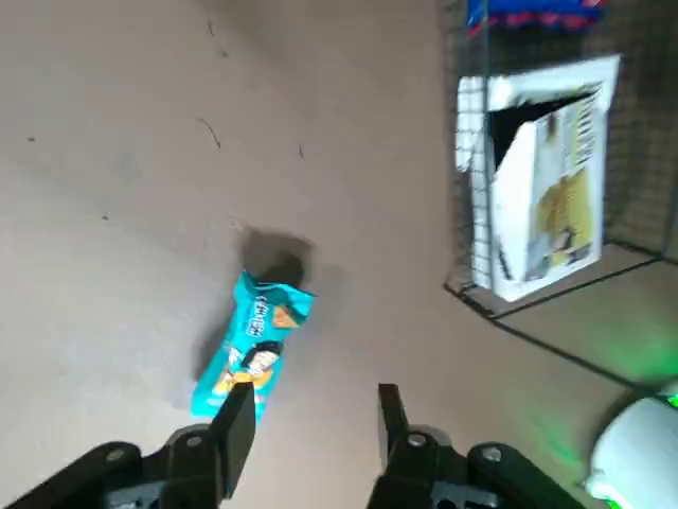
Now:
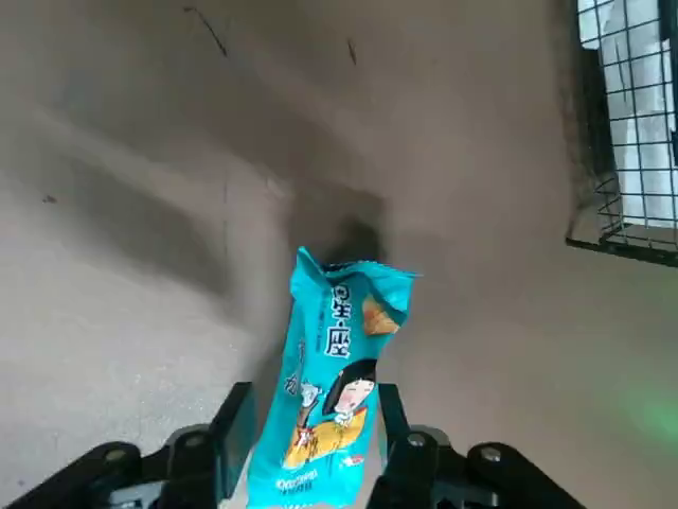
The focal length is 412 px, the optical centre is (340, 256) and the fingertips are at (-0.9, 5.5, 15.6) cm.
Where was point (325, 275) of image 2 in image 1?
[255, 288]
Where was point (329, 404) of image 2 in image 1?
[245, 361]
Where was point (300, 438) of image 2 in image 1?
[224, 377]
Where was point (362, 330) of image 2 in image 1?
[272, 323]
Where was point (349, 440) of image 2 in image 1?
[257, 385]
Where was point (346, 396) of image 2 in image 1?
[257, 359]
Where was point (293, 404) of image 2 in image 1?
[224, 358]
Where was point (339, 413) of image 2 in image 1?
[251, 368]
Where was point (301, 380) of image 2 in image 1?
[230, 345]
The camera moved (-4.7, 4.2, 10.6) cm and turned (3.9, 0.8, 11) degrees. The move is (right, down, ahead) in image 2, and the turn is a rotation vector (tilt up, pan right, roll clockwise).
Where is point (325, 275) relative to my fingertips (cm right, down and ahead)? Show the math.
In image 1: (255, 288)
Lens distortion: small
With the camera's turn undone = (255, 288) rotated by (-3.9, -0.8, -11) degrees = (259, 333)
Shift in x = 259 - 325 = -66 px
Pixels from centre = 259 - 340 = -81 px
Depth = (focal length * move right - pixels from centre * move ahead) / shift = (412 * (-4.7) - (-81) * 10.6) / (-66) = (-1936.4 - (-858.6)) / (-66) = -1077.8 / (-66) = 16.3 cm
Right of the camera = (x - centre x) * depth / focal length = (325 - 340) * 16.3 / 412 = -0.6 cm
Down from the camera = (y - centre y) * depth / focal length = (275 - 256) * 16.3 / 412 = 0.8 cm
Offset = (right, down, depth) - fingertips = (-0.6, 0.8, 16.3) - (-0.9, 5.5, 15.6) = (0.3, -4.7, 0.7) cm
If I closed now, would that point be between the fingertips? no
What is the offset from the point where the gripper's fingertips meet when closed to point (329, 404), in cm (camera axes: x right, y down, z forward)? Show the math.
In image 1: (245, 361)
Lens distortion: small
With the camera's turn undone = (245, 361) rotated by (-3.9, -0.8, -11) degrees = (262, 409)
Shift in x = 262 - 329 = -67 px
Pixels from centre = 262 - 340 = -78 px
Depth = (focal length * move right - pixels from centre * move ahead) / shift = (412 * (-4.7) - (-78) * 10.6) / (-67) = (-1936.4 - (-826.8)) / (-67) = -1109.6 / (-67) = 16.6 cm
Right of the camera = (x - centre x) * depth / focal length = (329 - 340) * 16.6 / 412 = -0.4 cm
Down from the camera = (y - centre y) * depth / focal length = (404 - 256) * 16.6 / 412 = 6.0 cm
Offset = (right, down, depth) - fingertips = (-0.4, 6.0, 16.6) - (-0.9, 5.5, 15.6) = (0.5, 0.5, 1.0) cm
If I closed now, would that point be between the fingertips? maybe
